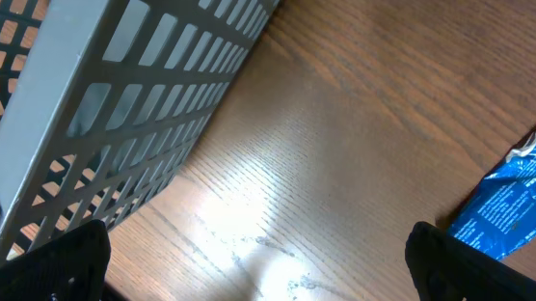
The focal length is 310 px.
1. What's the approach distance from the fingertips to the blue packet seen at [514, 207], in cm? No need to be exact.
Approx. 15 centimetres.
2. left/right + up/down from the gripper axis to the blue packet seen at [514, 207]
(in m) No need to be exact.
To line the gripper up with the blue packet seen at [514, 207] in its own frame, it should move 0.23 metres to the right and 0.11 metres down.
